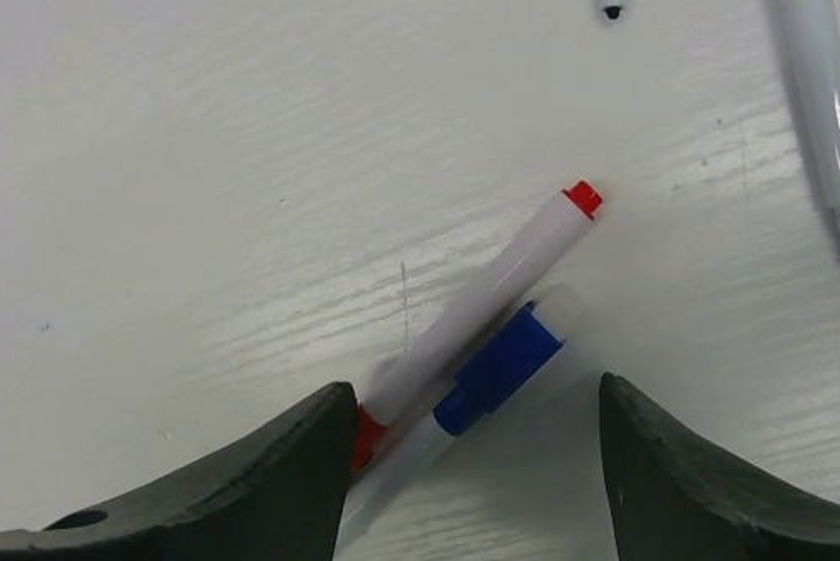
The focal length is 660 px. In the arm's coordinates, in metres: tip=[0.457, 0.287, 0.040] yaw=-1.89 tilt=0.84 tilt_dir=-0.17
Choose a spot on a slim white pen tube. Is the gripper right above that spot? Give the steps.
Slim white pen tube: pixel (561, 221)
Where the gripper would land: (476, 396)
Offset right in the image ≈ 0.019 m
Offset up in the image ≈ 0.039 m
Image right, in the arm's axes = (cos(yaw), sin(yaw)) = (cos(-1.89), sin(-1.89)) = (-0.314, -0.949)
Image up, in the arm's axes = (-sin(yaw), cos(yaw)) = (0.949, -0.314)
Move = offset right × image right + offset up × image up = 0.019 × (-0.314, -0.949) + 0.039 × (0.949, -0.314) = (0.031, -0.030) m
New position = tip + move = (0.457, 0.287) + (0.031, -0.030) = (0.488, 0.257) m
Length of the move = √(0.031² + (-0.030)²) = 0.043 m
Lined up (within 0.02 m)? 0.043 ≥ 0.02, so no
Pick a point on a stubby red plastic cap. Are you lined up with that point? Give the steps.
Stubby red plastic cap: pixel (584, 196)
Where the gripper would land: (476, 396)
Offset right in the image ≈ 0.024 m
Offset up in the image ≈ 0.045 m
Image right, in the arm's axes = (cos(yaw), sin(yaw)) = (cos(-1.89), sin(-1.89)) = (-0.314, -0.949)
Image up, in the arm's axes = (-sin(yaw), cos(yaw)) = (0.949, -0.314)
Move = offset right × image right + offset up × image up = 0.024 × (-0.314, -0.949) + 0.045 × (0.949, -0.314) = (0.035, -0.037) m
New position = tip + move = (0.457, 0.287) + (0.035, -0.037) = (0.492, 0.250) m
Length of the move = √(0.035² + (-0.037)²) = 0.051 m
Lined up (within 0.02 m)? 0.051 ≥ 0.02, so no
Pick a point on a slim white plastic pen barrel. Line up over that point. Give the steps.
Slim white plastic pen barrel: pixel (834, 113)
Where the gripper would land: (476, 396)
Offset right in the image ≈ 0.076 m
Offset up in the image ≈ 0.060 m
Image right, in the arm's axes = (cos(yaw), sin(yaw)) = (cos(-1.89), sin(-1.89)) = (-0.314, -0.949)
Image up, in the arm's axes = (-sin(yaw), cos(yaw)) = (0.949, -0.314)
Move = offset right × image right + offset up × image up = 0.076 × (-0.314, -0.949) + 0.060 × (0.949, -0.314) = (0.033, -0.091) m
New position = tip + move = (0.457, 0.287) + (0.033, -0.091) = (0.490, 0.196) m
Length of the move = √(0.033² + (-0.091)²) = 0.097 m
Lined up already (within 0.02 m)? 0.097 ≥ 0.02, so no
